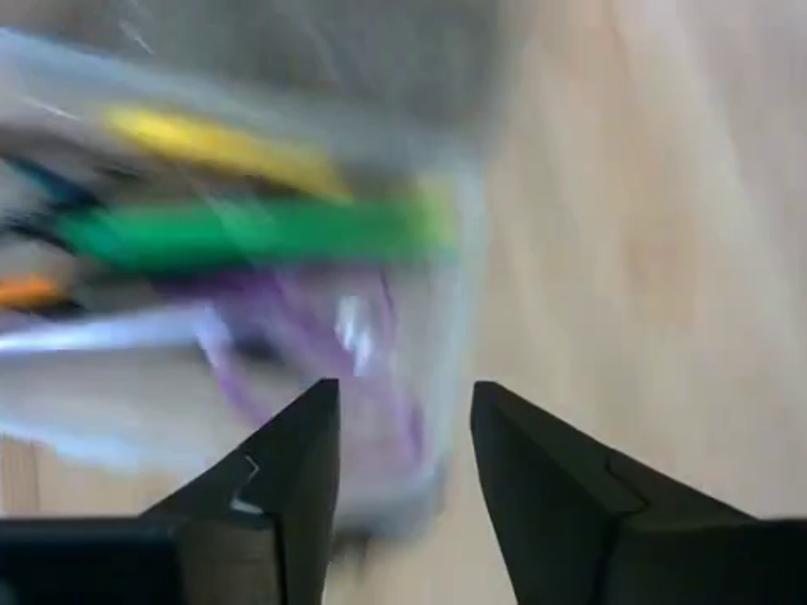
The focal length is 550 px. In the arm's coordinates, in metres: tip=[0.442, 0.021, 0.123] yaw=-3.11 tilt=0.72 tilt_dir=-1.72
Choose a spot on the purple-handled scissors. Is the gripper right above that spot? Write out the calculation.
Purple-handled scissors: pixel (303, 336)
Going straight down, the gripper lands at: (341, 456)
Offset right in the image ≈ -0.017 m
Offset up in the image ≈ 0.047 m
Image right, in the arm's axes = (cos(yaw), sin(yaw)) = (cos(-3.11), sin(-3.11)) = (-1.000, -0.032)
Image up, in the arm's axes = (-sin(yaw), cos(yaw)) = (0.032, -1.000)
Move = offset right × image right + offset up × image up = -0.017 × (-1.000, -0.032) + 0.047 × (0.032, -1.000) = (0.019, -0.046) m
Target = tip + move = (0.442, 0.021) + (0.019, -0.046) = (0.461, -0.025) m
Distance to move = √(0.019² + (-0.046)²) = 0.050 m
Lined up (within 0.02 m)? 0.050 ≥ 0.02, so no
